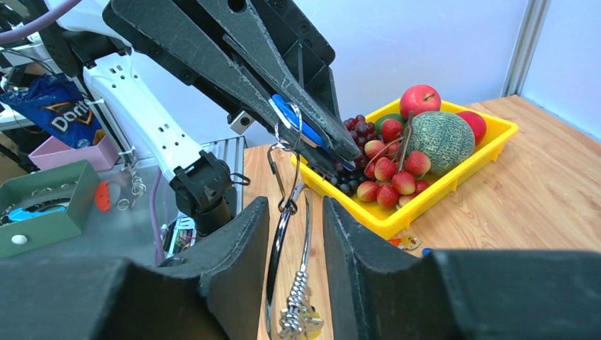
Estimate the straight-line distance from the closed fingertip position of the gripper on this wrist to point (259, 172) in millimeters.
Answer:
533

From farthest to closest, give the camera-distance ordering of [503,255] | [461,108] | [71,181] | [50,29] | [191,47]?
[71,181]
[461,108]
[50,29]
[191,47]
[503,255]

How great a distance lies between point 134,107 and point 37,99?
39.3cm

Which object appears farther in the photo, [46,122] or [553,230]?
[46,122]

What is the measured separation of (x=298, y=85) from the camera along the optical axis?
0.12 meters

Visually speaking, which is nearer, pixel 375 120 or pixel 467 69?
pixel 375 120

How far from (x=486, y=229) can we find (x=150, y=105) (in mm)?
546

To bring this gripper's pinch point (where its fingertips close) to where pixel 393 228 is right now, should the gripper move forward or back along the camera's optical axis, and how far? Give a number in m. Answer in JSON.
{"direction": "forward", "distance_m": 0.316}

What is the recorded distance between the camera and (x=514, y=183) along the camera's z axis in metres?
0.54

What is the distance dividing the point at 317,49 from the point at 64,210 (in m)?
0.61

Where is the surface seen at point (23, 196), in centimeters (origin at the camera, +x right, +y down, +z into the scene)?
(-63.9, 6.6, 70.0)

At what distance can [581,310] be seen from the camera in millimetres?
30

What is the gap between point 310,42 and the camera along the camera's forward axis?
0.17m

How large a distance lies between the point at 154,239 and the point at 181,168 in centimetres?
19.6

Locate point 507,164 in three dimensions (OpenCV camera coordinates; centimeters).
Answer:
(40.0, -0.7, 57.5)

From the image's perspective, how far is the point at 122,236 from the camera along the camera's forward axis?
57.5cm

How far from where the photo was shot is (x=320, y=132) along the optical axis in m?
0.12

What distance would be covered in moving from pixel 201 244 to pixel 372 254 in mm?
48

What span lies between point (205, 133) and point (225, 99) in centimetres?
63.1

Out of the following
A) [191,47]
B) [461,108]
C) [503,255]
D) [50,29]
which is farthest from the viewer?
[461,108]

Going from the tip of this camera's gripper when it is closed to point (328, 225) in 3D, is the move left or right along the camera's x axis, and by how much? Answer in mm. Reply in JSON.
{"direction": "right", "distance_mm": 18}

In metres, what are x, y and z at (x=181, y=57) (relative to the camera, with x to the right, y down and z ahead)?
(-0.053, -0.051, 0.138)

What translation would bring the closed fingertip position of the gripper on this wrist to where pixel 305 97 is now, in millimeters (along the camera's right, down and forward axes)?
(9, -46, -29)

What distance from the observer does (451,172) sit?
491mm

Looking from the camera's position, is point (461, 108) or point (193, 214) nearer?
point (193, 214)

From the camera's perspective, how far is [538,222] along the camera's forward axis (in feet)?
1.52

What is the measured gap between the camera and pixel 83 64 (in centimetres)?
41.2
